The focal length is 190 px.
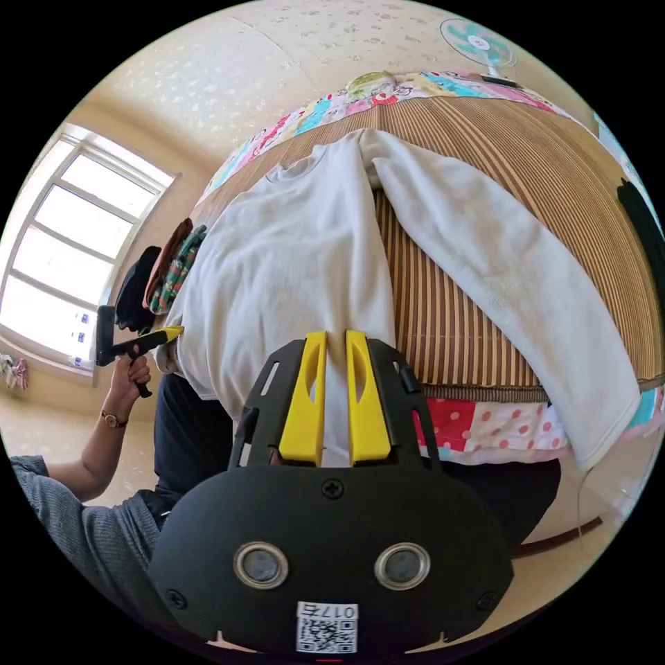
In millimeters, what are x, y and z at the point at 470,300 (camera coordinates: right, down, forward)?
(113, -32, 131)

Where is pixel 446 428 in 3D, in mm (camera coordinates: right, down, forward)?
(90, 69, 127)

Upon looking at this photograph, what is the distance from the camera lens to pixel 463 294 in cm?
13.5

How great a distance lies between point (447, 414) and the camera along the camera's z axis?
128 millimetres

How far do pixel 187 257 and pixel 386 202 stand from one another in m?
0.505

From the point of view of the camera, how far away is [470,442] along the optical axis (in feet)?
0.379

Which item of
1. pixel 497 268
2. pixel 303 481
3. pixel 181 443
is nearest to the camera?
pixel 303 481

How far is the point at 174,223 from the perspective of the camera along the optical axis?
0.979m

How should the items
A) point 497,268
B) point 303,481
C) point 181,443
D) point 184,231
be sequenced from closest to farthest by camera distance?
point 303,481
point 497,268
point 181,443
point 184,231

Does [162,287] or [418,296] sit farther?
[162,287]

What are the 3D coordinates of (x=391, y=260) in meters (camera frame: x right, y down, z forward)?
(0.057, -0.076, 0.170)

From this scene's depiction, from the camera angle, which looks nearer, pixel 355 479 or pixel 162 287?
pixel 355 479

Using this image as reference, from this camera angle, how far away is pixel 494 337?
0.117m

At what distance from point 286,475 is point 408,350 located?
5.13 inches

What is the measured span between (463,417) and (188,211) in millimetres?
1809

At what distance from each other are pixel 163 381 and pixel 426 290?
0.562 m

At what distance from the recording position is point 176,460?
0.891 feet

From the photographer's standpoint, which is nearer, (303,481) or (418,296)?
(303,481)

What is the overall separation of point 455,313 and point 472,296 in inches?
0.77

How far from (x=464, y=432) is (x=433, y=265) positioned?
14.1cm

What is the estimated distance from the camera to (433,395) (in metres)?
0.134

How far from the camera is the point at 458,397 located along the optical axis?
0.123m

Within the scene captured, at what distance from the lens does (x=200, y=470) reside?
27.8cm
